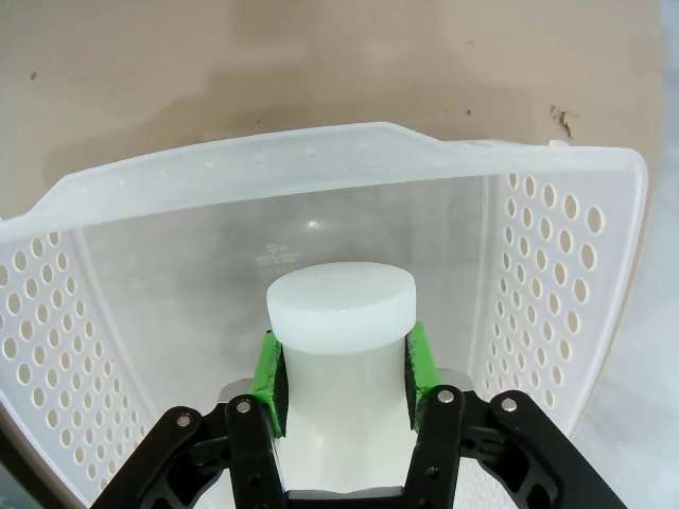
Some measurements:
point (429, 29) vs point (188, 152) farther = point (429, 29)
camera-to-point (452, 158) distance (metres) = 0.074
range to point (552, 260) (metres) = 0.124
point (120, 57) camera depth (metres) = 0.119
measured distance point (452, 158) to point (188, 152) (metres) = 0.052
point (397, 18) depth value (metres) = 0.124
